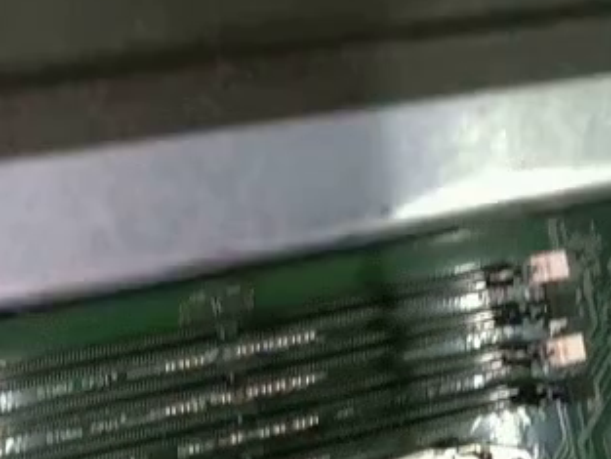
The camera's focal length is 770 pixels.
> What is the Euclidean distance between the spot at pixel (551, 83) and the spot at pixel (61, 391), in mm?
162 mm.
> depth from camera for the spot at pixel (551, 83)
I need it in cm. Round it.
5 cm.
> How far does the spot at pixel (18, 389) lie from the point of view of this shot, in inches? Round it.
7 in.
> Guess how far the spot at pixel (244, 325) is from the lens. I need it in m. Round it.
0.19 m.
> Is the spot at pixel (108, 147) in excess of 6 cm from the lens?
No.
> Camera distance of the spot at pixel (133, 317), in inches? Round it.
7 in.
